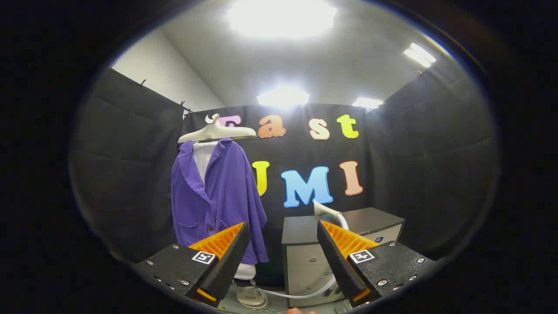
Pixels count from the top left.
**Question:** how much further is the point at x=247, y=107 than the point at x=304, y=201 from the cam
a. 0.13 meters b. 0.42 meters c. 0.24 meters
**Answer:** c. 0.24 meters

**Question:** Need depth of the cabinet at x=370, y=222 from the camera.
a. 0.25 meters b. 0.48 meters
**Answer:** b. 0.48 meters

**Question:** depth of the point at x=205, y=156
a. 0.52 meters b. 0.16 meters c. 0.29 meters d. 0.93 meters
**Answer:** a. 0.52 meters

